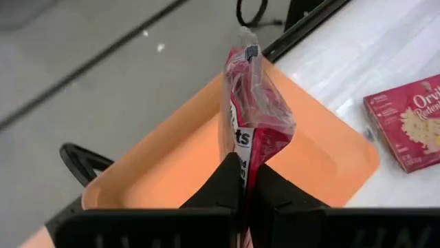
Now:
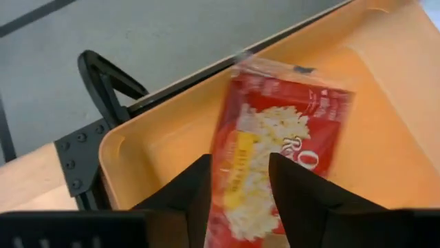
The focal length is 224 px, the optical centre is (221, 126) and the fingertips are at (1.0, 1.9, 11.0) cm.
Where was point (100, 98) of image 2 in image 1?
[82, 175]
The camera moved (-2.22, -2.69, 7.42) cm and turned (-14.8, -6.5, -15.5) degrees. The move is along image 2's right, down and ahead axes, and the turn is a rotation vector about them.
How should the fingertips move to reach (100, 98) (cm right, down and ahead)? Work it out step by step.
Same point in image 1: (82, 175)
Lens distortion: small
Without the rotation = (82, 175) rotated by (14.8, 6.5, 15.5) degrees = (115, 83)
Parallax in x = 115 - 100 = 15 px
Pixels from centre = 115 - 221 = -106 px
Depth = (focal length * move right - pixels from centre * move ahead) / parallax = (224 * (-2.22) - (-106) * 7.42) / 15 = (-497.28 - (-786.52)) / 15 = 289.24 / 15 = 19.3 cm
Right of the camera ~ -10.6 cm
Down from the camera ~ -2.4 cm
Offset = (right, down, depth) - fingertips = (-10.6, -2.4, 19.3) - (1.0, 1.9, 11.0) = (-11.6, -4.3, 8.3) cm
Would closing now pinch that exact spot? no
